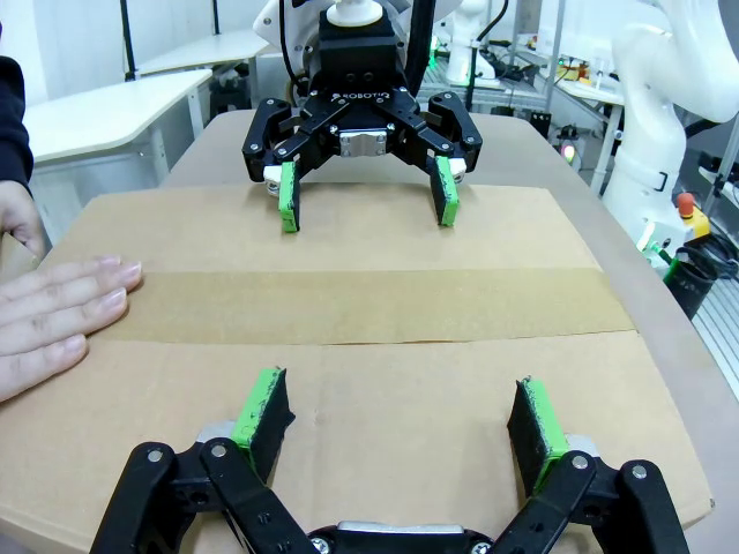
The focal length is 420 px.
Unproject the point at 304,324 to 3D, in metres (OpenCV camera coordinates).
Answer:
(-0.028, 0.018, 0.179)

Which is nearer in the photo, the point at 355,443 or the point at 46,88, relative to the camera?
the point at 355,443

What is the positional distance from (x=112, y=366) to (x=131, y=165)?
1.025 m

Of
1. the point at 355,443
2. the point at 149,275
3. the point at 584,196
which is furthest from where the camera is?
the point at 584,196

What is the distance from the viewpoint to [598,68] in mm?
1391

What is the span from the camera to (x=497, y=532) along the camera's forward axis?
0.106 meters

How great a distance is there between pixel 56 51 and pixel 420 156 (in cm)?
177.2

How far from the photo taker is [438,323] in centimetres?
17.4

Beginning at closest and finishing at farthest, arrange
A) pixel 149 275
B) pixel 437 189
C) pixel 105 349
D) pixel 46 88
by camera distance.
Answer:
pixel 105 349, pixel 149 275, pixel 437 189, pixel 46 88

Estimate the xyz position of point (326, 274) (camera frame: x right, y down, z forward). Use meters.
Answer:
(-0.022, -0.004, 0.209)

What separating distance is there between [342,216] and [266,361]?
117 millimetres

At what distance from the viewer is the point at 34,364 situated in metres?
0.142

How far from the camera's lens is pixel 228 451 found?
95mm

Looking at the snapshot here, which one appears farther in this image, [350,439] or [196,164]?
[196,164]

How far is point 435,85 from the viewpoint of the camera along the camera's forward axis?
1432mm

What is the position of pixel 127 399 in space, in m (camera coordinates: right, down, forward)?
(-0.094, 0.045, 0.140)

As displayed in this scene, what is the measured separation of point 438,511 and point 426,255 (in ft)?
0.450

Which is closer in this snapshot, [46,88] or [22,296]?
[22,296]

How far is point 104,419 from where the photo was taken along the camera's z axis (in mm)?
132

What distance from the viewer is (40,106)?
1.067 m

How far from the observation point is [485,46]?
1.785 m

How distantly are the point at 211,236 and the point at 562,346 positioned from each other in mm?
191

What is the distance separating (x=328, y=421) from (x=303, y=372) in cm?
2.4
